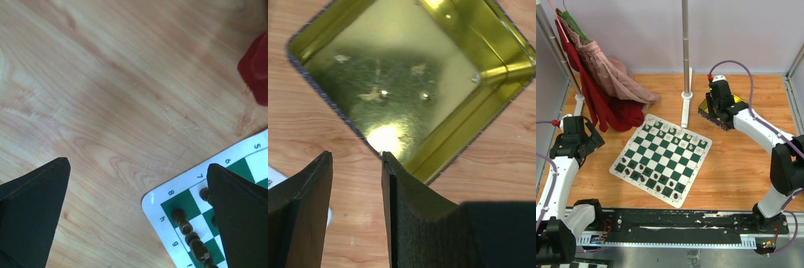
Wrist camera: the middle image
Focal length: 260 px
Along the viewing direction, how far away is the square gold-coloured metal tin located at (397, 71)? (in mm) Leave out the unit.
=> 272
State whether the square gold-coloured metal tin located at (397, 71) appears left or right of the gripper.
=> right
